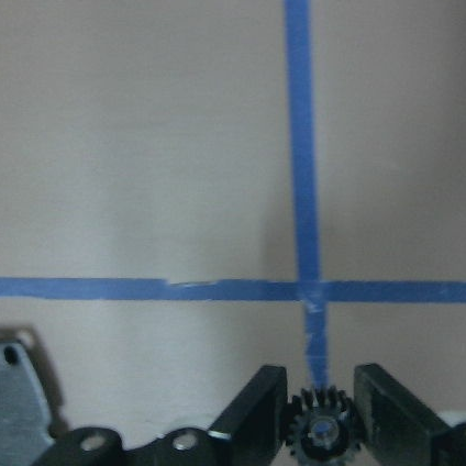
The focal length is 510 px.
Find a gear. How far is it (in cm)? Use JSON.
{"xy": [318, 433], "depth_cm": 11.3}
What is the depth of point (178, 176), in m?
0.215
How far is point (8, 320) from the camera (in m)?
0.232
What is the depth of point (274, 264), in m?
0.219
